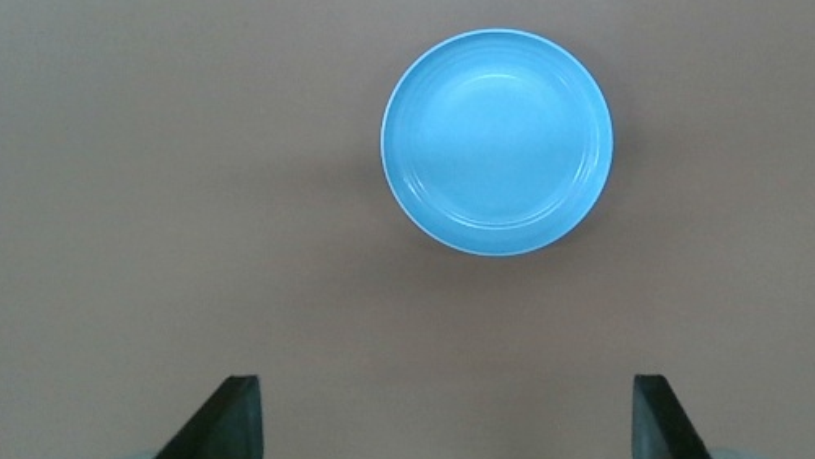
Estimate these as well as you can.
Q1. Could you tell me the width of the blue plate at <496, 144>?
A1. From the image, the width of the blue plate at <496, 144> is estimated at 19.7 cm.

